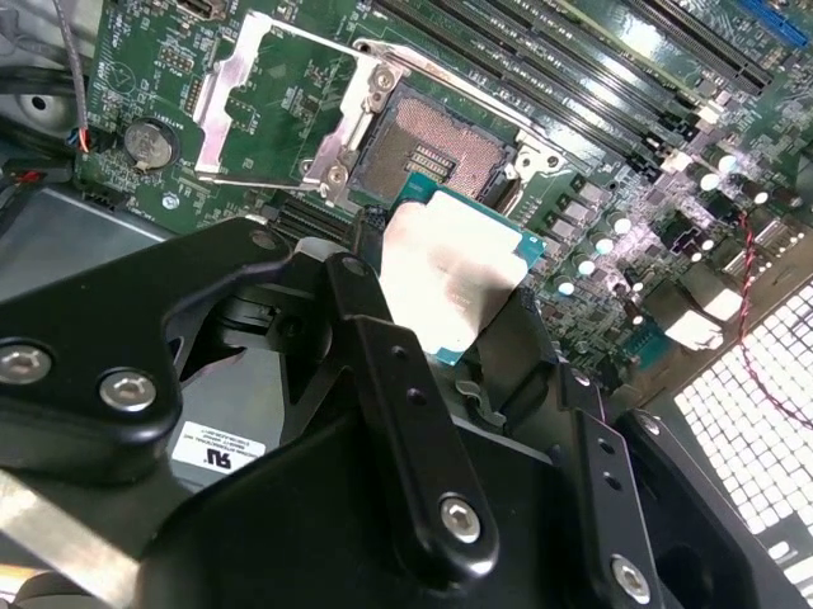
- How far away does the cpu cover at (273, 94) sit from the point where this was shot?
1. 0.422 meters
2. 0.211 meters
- 2.
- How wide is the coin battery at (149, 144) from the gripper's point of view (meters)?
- 0.023 meters.
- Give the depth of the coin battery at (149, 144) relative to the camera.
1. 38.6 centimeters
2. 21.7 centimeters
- 2.
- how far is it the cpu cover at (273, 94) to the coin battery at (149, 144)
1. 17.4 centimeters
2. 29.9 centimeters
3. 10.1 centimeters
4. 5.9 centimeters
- 4.
